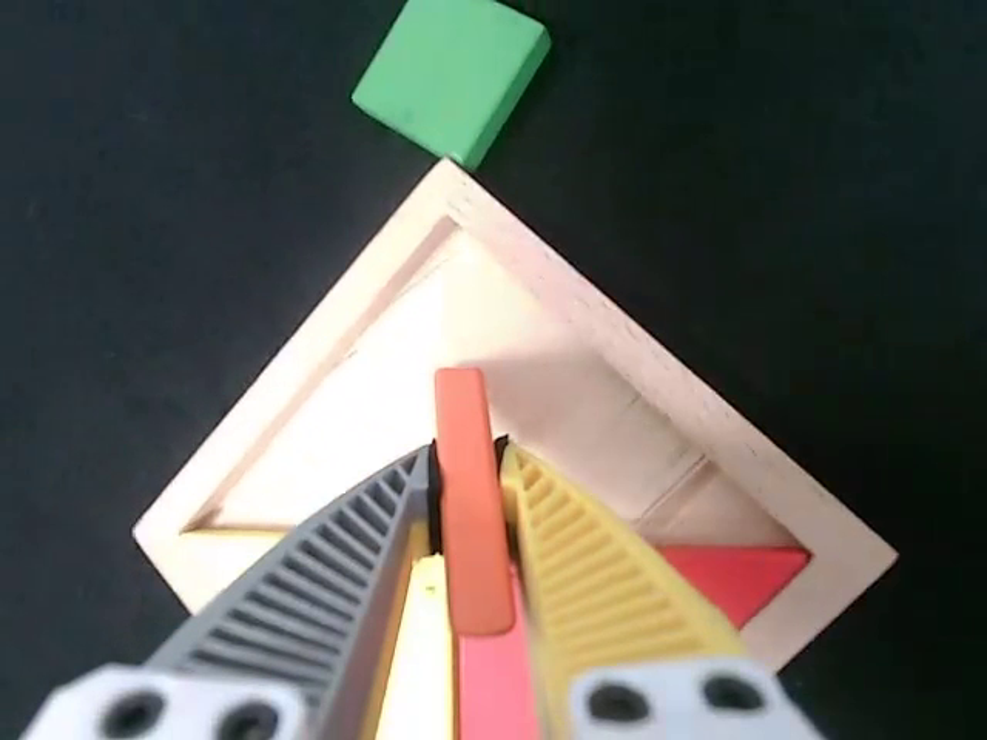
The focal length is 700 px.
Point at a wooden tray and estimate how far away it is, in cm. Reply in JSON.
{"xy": [454, 285], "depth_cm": 15.8}
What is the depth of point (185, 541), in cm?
17.0
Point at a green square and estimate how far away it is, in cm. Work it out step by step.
Position in the image: (454, 65)
Endpoints: (391, 31), (514, 104)
Apparent size = sqrt((514 - 391)**2 + (104 - 31)**2) = 143 px
Real size ~ 3.3 cm
Depth = focal length * real size / apparent size = 700 * 3.3 / 143 = 16.2 cm
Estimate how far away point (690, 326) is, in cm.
14.5
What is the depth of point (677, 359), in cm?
14.5
